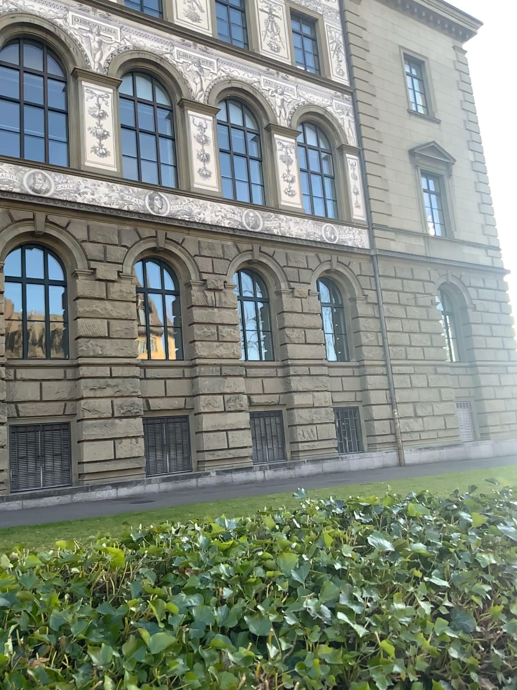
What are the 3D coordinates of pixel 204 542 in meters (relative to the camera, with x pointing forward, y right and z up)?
(1.43, -0.13, -0.51)

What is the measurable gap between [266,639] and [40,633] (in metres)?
0.42

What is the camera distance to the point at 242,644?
3.58 ft

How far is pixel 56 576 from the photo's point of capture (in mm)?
1216

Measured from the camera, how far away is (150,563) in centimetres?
134

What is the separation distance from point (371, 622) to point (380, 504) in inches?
25.3

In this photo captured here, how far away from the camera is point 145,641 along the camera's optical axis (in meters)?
1.01

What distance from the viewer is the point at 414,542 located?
5.30 feet

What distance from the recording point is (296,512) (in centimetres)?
171

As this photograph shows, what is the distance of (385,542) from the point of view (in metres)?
1.55

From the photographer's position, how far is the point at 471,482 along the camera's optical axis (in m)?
2.31

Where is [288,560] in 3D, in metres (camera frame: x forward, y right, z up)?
(1.36, 0.07, -0.53)

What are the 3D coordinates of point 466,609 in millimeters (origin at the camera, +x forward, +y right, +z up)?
(1418, 515, -670)

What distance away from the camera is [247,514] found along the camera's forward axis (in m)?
1.63
